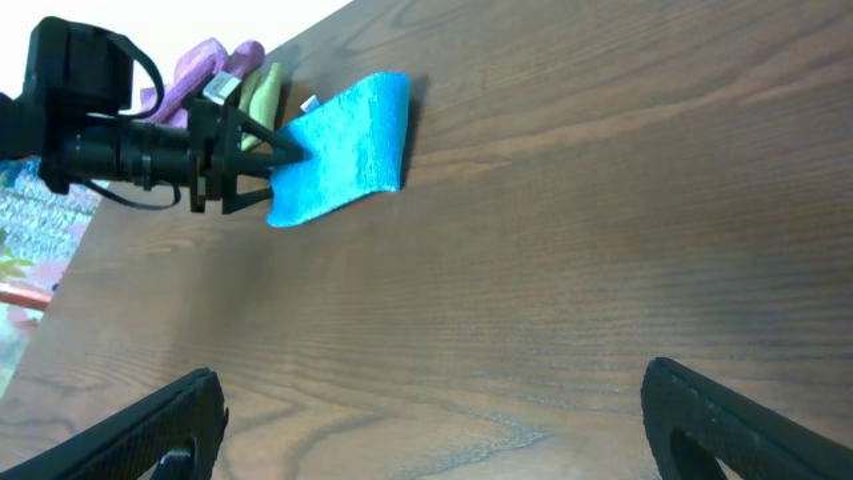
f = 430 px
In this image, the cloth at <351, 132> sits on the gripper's left.
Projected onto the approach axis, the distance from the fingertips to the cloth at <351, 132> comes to 319 millimetres.
